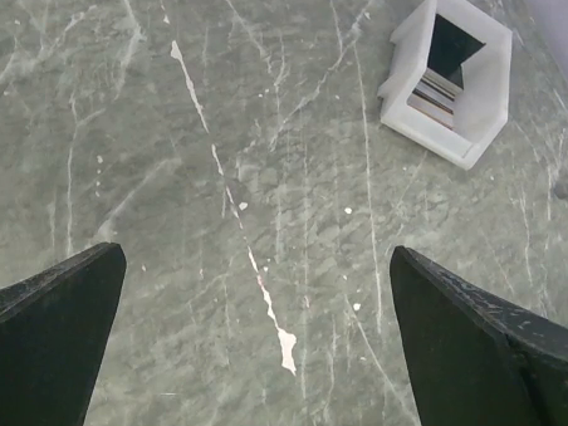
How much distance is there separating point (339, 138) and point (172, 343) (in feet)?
0.880

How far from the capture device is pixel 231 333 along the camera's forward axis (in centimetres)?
40.6

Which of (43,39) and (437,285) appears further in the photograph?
(43,39)

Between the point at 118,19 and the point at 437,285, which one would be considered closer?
the point at 437,285

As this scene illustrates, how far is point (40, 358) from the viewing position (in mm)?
100

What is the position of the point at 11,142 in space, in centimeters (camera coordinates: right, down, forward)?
(-21.3, -5.5, 37.7)

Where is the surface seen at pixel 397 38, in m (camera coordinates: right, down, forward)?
(0.139, -0.213, 0.595)

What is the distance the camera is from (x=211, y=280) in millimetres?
413

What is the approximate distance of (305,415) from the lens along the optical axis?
0.412 metres

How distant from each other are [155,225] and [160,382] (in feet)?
0.403

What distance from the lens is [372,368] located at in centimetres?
45.2

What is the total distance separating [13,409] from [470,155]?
0.524 meters

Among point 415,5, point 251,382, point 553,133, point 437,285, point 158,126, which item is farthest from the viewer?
point 553,133

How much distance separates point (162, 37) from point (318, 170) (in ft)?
0.653

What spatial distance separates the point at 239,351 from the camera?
1.326ft

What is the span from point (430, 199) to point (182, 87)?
0.957 ft

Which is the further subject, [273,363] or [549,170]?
[549,170]

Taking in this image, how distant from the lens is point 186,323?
0.393 meters

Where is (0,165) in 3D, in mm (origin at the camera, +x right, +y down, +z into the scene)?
(-216, -36, 368)

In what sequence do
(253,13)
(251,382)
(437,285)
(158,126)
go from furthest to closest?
(253,13) > (158,126) > (251,382) > (437,285)

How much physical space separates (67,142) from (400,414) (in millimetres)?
373

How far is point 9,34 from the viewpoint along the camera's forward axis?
40.1 cm

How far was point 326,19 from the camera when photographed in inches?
22.33
